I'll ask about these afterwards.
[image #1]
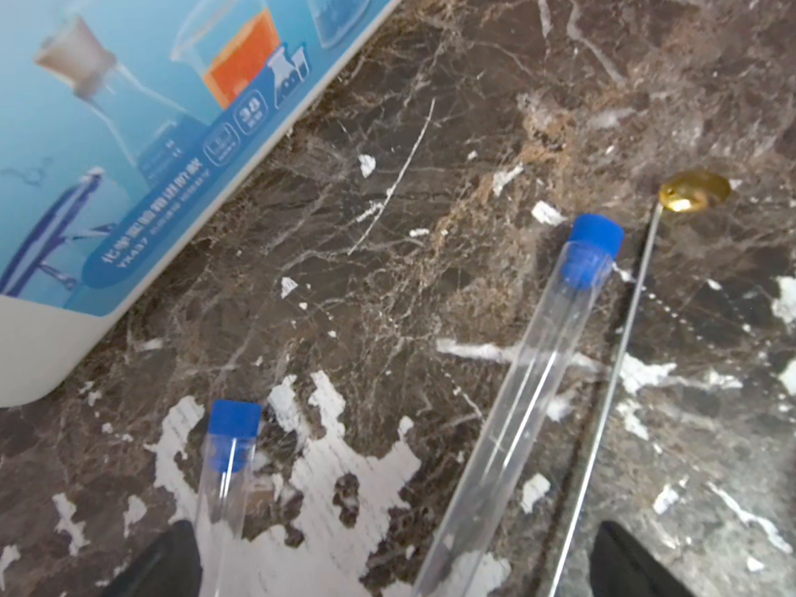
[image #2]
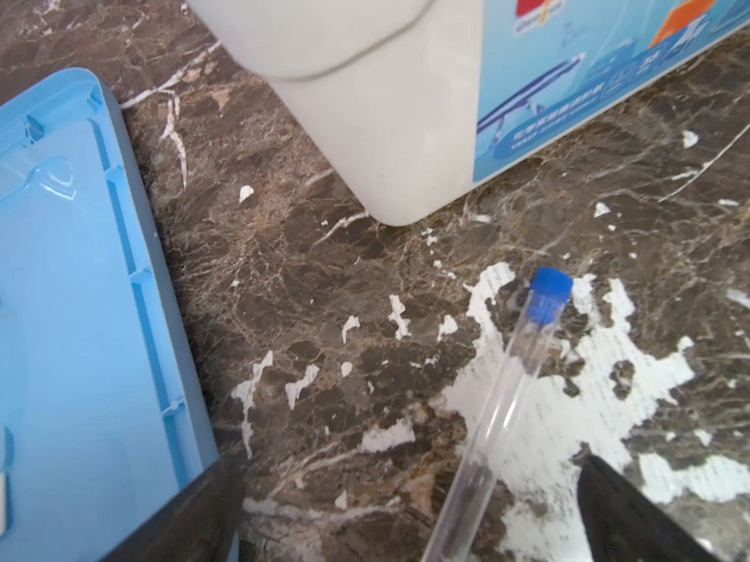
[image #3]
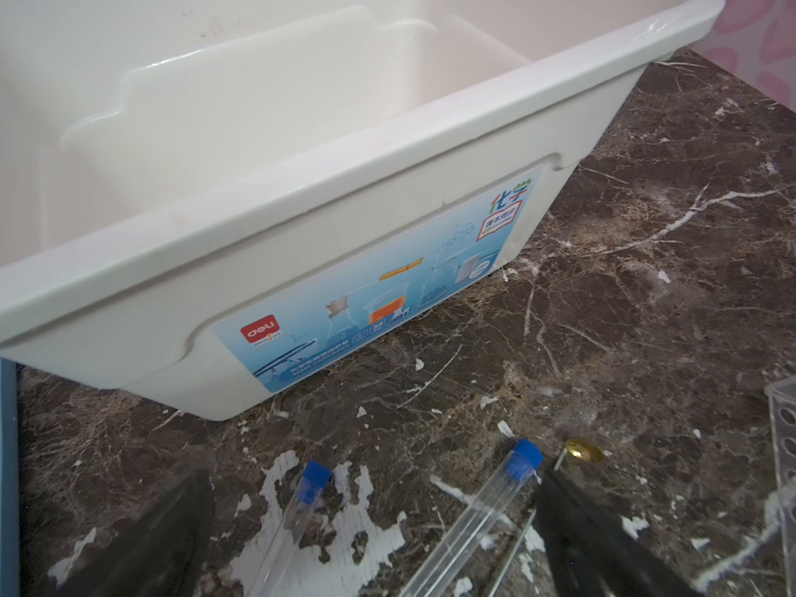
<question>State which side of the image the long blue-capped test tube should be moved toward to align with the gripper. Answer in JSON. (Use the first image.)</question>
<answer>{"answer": "left"}</answer>
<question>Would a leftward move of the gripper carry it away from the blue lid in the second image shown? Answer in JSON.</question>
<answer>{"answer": false}</answer>
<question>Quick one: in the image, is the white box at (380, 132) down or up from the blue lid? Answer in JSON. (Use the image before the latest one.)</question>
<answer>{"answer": "up"}</answer>
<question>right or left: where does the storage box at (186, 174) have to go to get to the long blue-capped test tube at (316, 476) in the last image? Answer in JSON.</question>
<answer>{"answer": "right"}</answer>
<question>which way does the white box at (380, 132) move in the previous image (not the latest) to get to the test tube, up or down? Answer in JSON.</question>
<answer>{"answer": "down"}</answer>
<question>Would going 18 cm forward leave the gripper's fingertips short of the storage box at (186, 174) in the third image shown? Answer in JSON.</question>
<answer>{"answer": true}</answer>
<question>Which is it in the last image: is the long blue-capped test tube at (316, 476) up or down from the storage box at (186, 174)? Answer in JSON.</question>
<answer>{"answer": "down"}</answer>
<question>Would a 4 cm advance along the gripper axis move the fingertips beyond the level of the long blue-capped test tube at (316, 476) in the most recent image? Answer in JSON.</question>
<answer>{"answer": false}</answer>
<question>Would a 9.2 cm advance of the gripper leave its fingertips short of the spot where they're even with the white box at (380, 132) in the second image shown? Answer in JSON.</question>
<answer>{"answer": false}</answer>
